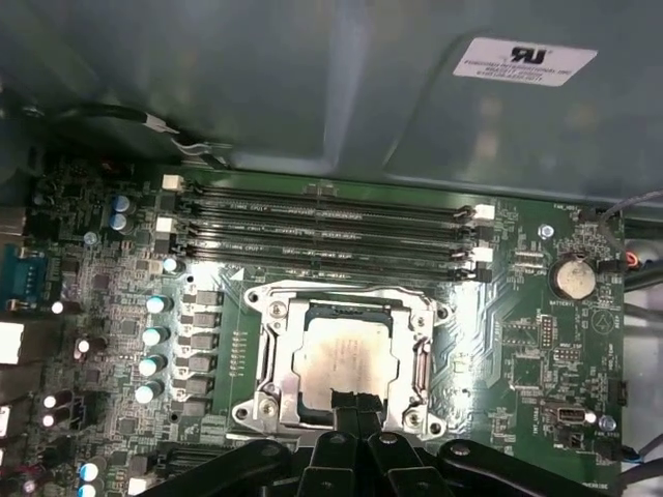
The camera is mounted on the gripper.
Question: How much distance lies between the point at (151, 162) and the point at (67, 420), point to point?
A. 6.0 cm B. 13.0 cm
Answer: B

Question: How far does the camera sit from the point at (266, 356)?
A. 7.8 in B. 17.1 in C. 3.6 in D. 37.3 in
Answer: A

